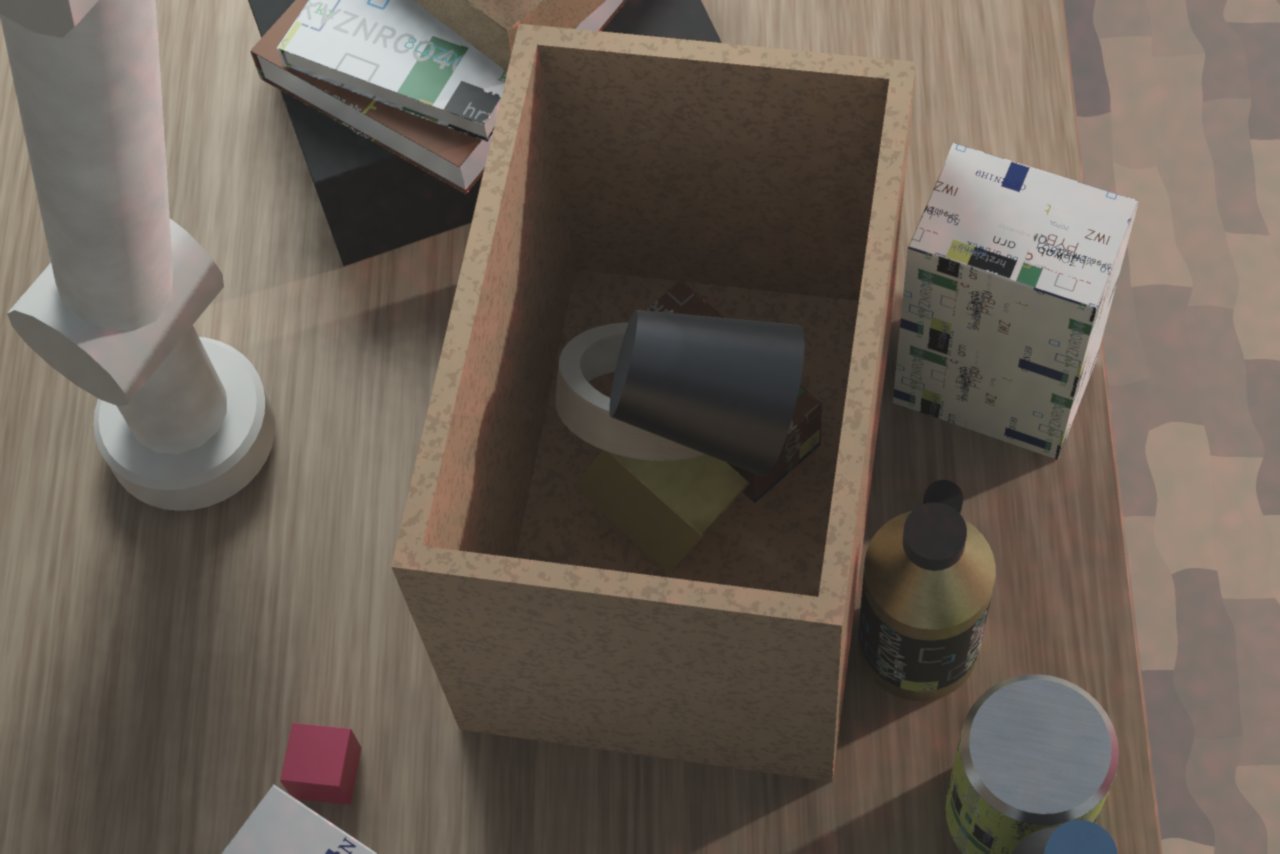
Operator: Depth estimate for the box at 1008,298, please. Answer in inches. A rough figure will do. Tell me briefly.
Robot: 42 inches.
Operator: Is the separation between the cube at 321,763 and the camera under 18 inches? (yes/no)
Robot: No.
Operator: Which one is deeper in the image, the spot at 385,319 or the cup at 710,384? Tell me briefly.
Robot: the spot at 385,319
